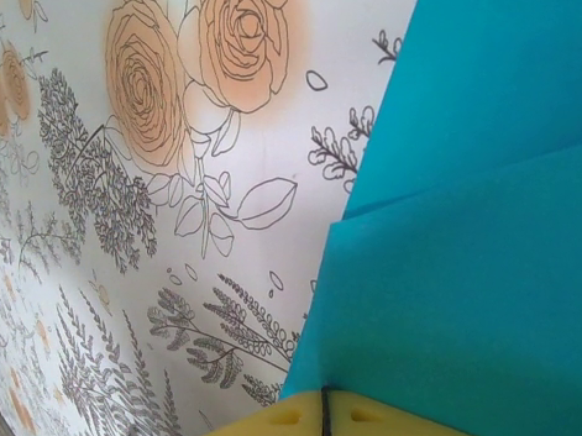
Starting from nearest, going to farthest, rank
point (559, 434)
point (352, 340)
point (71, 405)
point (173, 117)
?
1. point (559, 434)
2. point (352, 340)
3. point (173, 117)
4. point (71, 405)

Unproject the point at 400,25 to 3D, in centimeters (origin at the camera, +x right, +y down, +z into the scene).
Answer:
(1.4, -2.5, 6.2)

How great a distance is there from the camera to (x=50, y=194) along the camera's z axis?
0.20m

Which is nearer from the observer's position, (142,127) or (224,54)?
(224,54)

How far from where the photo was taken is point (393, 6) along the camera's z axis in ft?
0.20

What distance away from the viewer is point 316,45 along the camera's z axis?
7.4 cm

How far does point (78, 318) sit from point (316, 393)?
15.9 centimetres

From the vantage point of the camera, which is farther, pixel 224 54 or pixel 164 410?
pixel 164 410

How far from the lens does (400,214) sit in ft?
0.22

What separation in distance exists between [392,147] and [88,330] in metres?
0.18

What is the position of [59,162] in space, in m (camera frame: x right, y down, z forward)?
(-0.083, -0.020, 0.179)

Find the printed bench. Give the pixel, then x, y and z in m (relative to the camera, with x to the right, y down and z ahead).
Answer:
(169, 242), at (-0.032, 0.007, 0.129)

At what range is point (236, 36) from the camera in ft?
0.29

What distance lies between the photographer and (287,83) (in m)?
0.08

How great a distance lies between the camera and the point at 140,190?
0.13m

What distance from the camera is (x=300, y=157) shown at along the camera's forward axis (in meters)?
0.08

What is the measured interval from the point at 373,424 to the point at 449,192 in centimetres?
3.9
